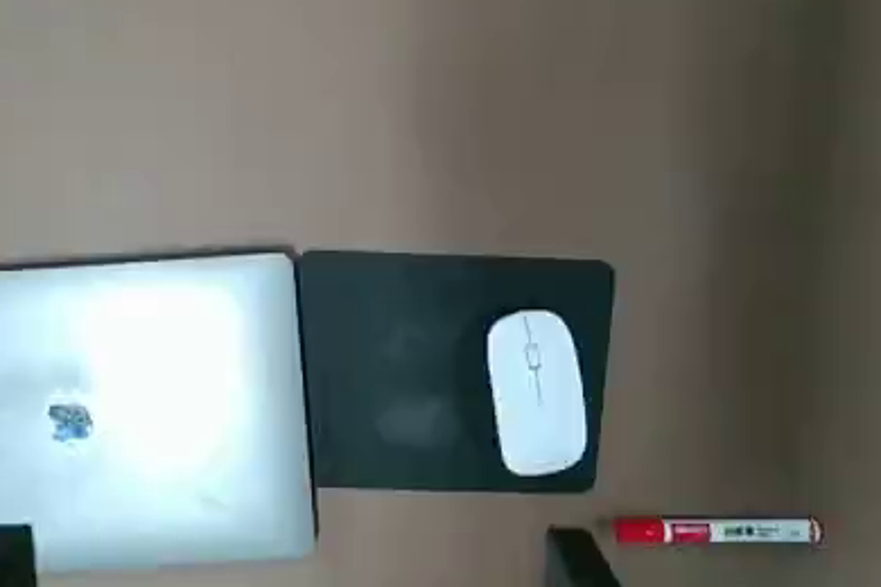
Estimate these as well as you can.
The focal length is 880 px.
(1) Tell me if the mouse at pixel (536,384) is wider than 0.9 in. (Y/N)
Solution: Y
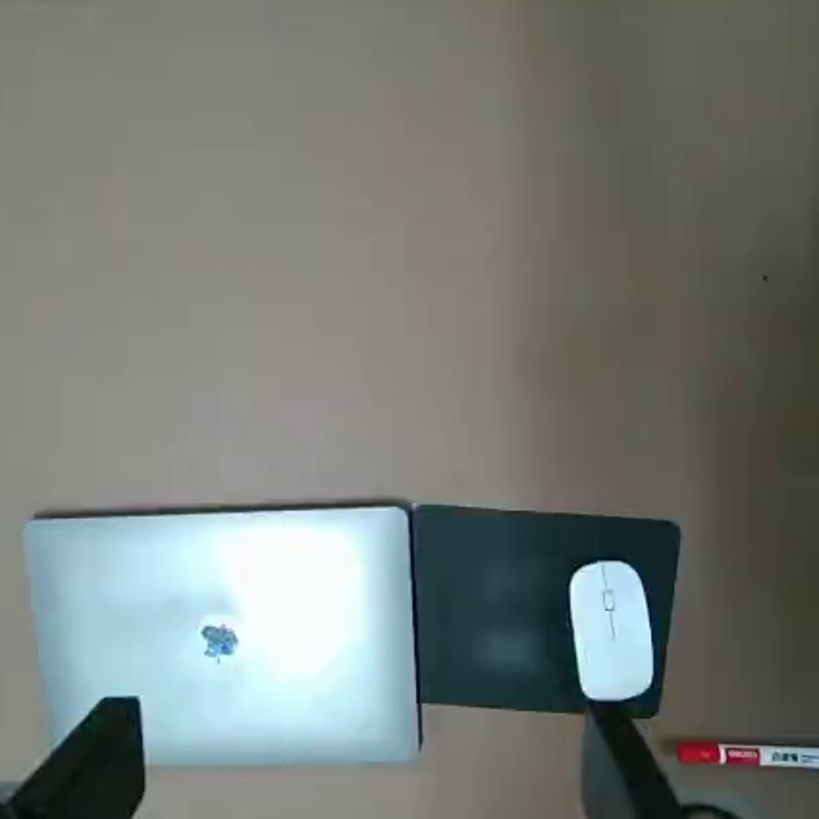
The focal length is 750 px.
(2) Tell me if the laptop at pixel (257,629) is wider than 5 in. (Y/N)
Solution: Y
